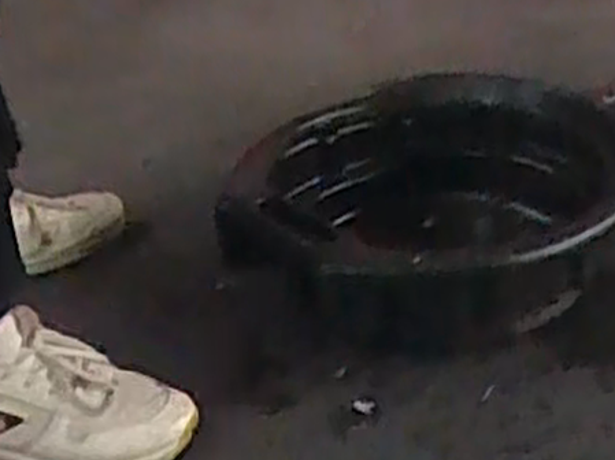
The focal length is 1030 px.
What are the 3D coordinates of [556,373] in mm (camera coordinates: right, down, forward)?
(250, 144, 1013)

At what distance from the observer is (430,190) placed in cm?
135.2

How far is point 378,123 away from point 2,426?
0.60 metres

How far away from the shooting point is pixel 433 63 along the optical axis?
2408 millimetres

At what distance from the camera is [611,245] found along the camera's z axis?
1.12m

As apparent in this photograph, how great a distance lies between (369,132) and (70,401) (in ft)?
1.79

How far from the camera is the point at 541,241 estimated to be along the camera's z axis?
986mm

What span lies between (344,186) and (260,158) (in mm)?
117

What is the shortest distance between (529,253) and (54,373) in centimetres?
45.0

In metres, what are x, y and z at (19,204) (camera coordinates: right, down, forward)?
(-0.329, -0.030, 1.246)

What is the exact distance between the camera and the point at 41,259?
1276mm

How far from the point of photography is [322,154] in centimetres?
133.0

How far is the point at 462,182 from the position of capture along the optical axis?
1344mm

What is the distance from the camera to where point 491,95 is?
131.3cm

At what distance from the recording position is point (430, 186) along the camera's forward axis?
135.0cm

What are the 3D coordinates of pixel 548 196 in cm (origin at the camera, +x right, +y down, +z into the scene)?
(30.8, -4.3, 128.7)

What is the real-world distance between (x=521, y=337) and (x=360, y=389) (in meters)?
0.19
